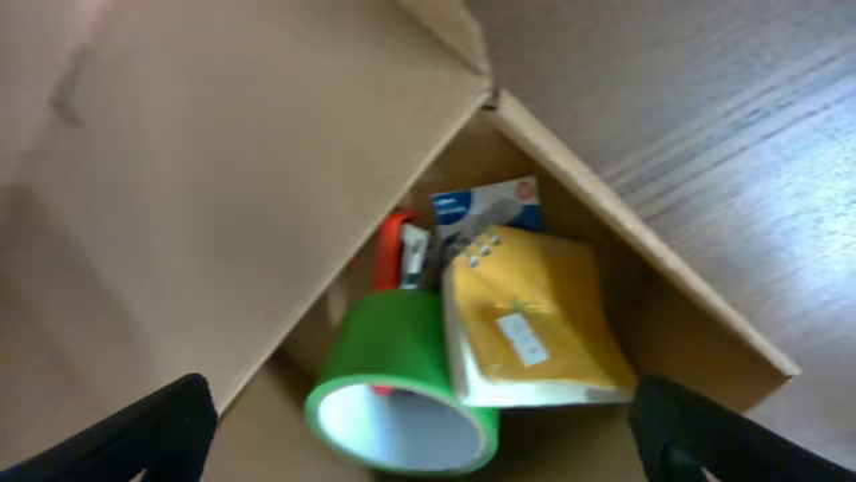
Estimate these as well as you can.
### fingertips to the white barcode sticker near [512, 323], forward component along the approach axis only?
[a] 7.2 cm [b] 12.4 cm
[a] 7.2 cm

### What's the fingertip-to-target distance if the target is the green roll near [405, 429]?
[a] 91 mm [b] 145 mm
[b] 145 mm

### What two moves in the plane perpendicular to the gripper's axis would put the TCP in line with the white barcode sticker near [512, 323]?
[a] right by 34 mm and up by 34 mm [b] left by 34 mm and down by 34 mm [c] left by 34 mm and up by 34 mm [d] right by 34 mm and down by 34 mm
[d] right by 34 mm and down by 34 mm

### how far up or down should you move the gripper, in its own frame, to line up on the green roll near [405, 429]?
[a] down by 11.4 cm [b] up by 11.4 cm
[a] down by 11.4 cm

